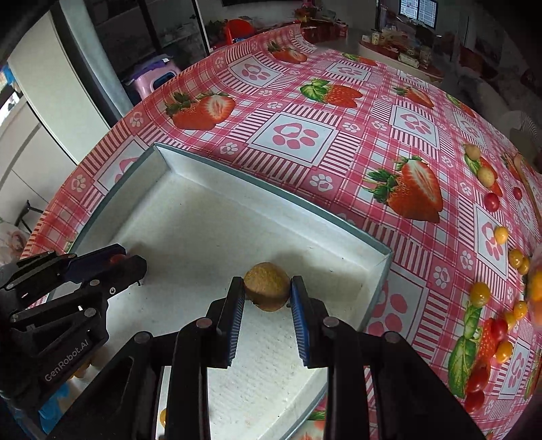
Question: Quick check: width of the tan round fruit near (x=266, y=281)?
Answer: 3 cm

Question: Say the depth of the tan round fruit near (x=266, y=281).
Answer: 11 cm

